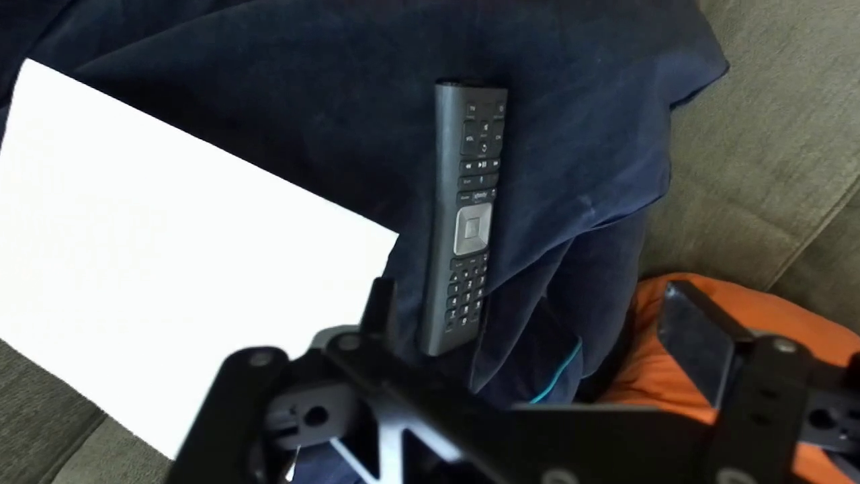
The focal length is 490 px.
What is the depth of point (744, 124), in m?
0.533
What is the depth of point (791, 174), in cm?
54.6
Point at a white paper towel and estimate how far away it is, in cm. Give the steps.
Pixel: (180, 261)
Edge pixels: (92, 399), (213, 147)
Apparent span = sqrt((213 - 92)**2 + (399 - 147)**2) = 280 px
Real span ~ 17.6 cm
Distance from the camera = focal length * real span / apparent span = 490 * 17.6 / 280 = 30.8 cm
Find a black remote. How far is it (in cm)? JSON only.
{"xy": [470, 105], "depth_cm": 29.6}
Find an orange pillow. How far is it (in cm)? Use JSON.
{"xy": [652, 384], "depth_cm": 47.6}
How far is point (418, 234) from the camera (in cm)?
32.7
